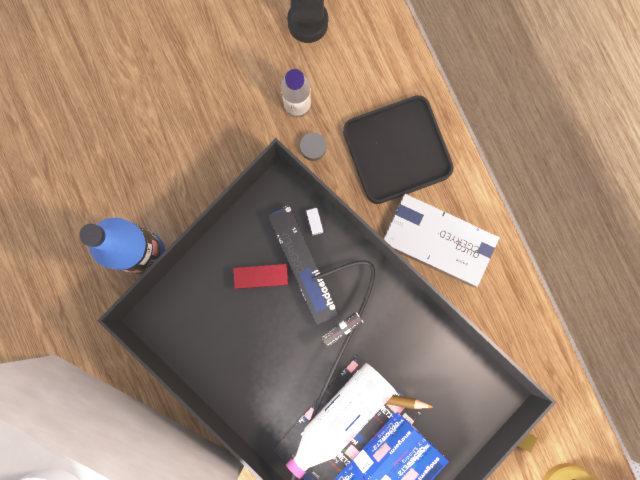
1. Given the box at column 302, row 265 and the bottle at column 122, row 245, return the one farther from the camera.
The box.
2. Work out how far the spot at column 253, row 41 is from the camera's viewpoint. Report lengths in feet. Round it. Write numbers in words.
Four feet.
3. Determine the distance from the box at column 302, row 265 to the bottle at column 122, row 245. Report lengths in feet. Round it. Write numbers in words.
One foot.
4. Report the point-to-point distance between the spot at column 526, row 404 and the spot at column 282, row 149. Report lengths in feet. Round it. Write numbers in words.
Two feet.
